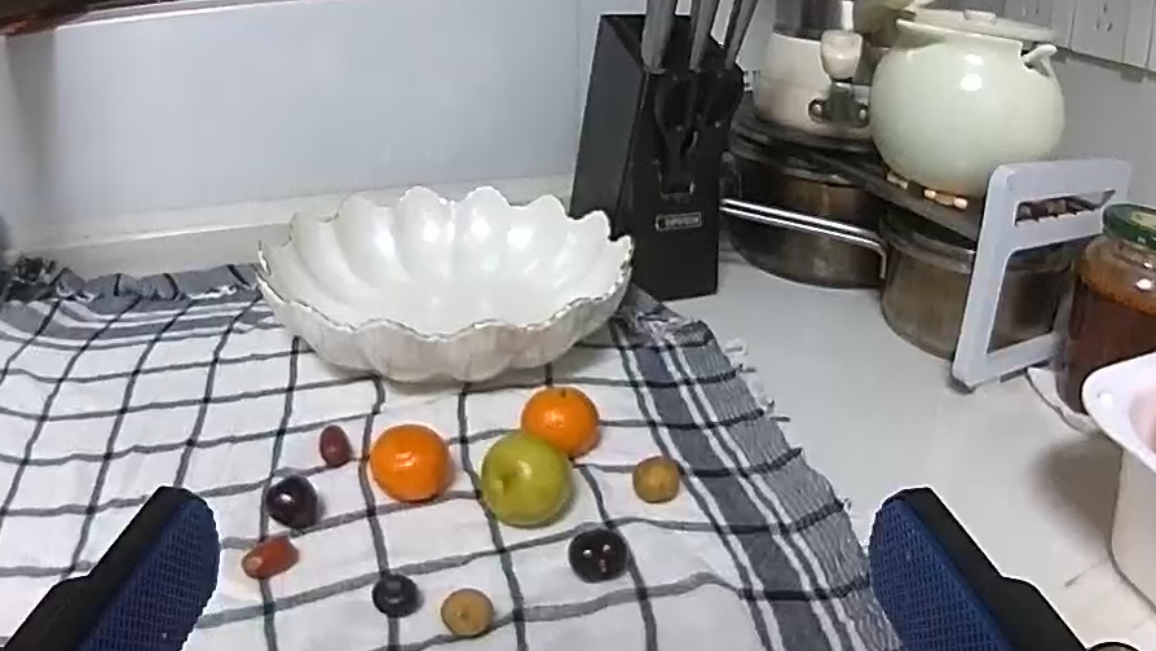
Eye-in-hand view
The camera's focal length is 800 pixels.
[request] If a level laser beam moves upward across the image from its bottom, which of the green apple or the knife block @ (658,201) does it cross first?
[reply] The green apple
[request] Assuming the knife block @ (658,201) and the green apple were identical in real size, which would cover more pixels, the green apple or the knife block @ (658,201)?
[reply] The green apple
[request] Suppose a radar at the camera lens pinged once. Would the echo off the knife block @ (658,201) arrive before the echo off the green apple?
[reply] No
[request] After mirroring the image top-to-bottom, which would appear higher, the green apple or the knife block @ (658,201)?
[reply] The green apple
